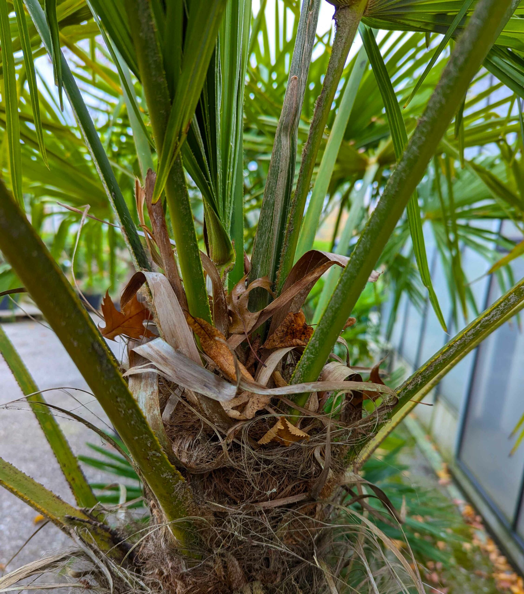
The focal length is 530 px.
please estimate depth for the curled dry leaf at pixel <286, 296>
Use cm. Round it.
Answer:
~52 centimeters
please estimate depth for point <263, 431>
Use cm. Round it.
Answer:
~52 centimeters
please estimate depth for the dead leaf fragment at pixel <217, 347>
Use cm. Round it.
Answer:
~50 centimeters
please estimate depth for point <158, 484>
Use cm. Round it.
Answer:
~49 centimeters
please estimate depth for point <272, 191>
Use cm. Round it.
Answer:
~57 centimeters
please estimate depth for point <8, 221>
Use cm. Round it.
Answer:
~37 centimeters
